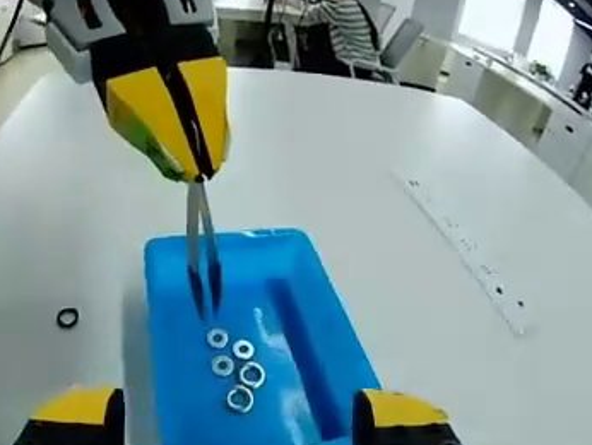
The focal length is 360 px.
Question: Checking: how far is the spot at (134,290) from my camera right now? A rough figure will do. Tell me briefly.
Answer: The spot at (134,290) lies at roughly 0.26 m from the camera.

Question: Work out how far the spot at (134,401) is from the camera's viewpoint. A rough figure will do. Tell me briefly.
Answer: The distance between the lens and the spot at (134,401) is 0.20 m.

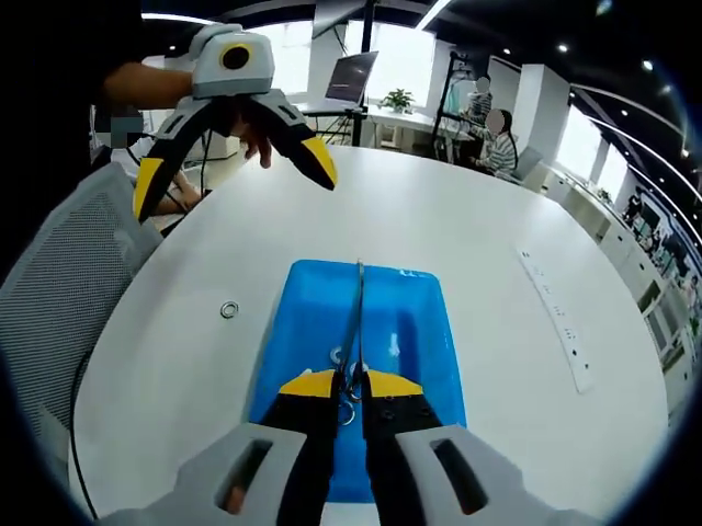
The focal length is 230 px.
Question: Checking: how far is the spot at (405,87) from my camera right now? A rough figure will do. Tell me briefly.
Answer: The spot at (405,87) lies at roughly 2.96 m from the camera.

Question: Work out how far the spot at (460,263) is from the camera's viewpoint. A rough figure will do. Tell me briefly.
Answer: The distance between the lens and the spot at (460,263) is 0.29 m.

